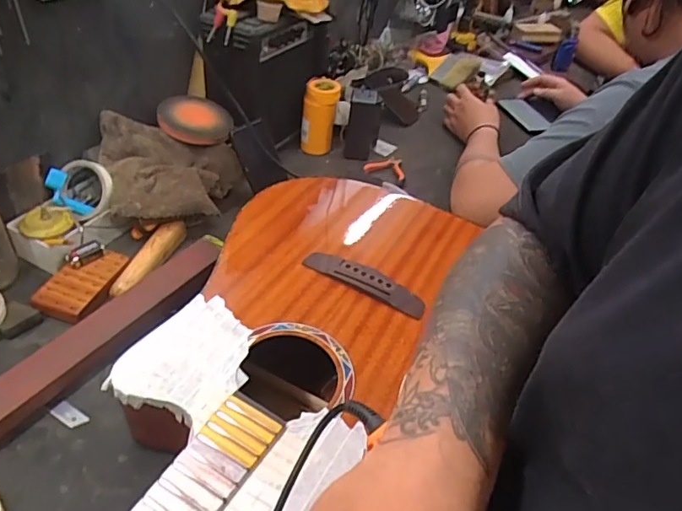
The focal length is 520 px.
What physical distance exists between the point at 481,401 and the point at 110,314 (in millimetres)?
521

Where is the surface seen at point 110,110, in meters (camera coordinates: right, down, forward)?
(-0.347, -0.219, 0.755)

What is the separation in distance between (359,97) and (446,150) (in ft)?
0.789

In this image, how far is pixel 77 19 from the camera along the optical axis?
66.7 centimetres

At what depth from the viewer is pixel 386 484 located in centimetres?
25.3

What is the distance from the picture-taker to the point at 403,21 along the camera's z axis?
1.532m

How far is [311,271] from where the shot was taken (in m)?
0.610

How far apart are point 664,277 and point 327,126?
0.902 metres

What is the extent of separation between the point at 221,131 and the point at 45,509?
1.916 feet

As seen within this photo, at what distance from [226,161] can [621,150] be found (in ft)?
2.177

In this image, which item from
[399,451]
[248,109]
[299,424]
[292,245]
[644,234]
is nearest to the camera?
[644,234]

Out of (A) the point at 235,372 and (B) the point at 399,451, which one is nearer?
(B) the point at 399,451

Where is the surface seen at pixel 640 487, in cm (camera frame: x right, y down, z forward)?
(10.6, 8.3, 19.1)

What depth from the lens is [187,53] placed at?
85.2 centimetres

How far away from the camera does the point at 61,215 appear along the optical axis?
2.299ft

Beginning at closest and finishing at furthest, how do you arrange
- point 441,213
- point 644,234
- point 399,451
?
point 644,234
point 399,451
point 441,213

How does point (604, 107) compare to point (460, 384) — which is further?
point (604, 107)

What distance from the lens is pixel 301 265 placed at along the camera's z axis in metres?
0.614

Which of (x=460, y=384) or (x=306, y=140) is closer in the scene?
(x=460, y=384)

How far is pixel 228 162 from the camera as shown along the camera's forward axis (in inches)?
33.34

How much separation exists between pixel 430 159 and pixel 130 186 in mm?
600

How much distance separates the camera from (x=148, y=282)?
0.690 metres

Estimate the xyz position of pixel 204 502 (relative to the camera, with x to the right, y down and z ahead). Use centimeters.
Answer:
(-10.7, 19.4, 39.9)
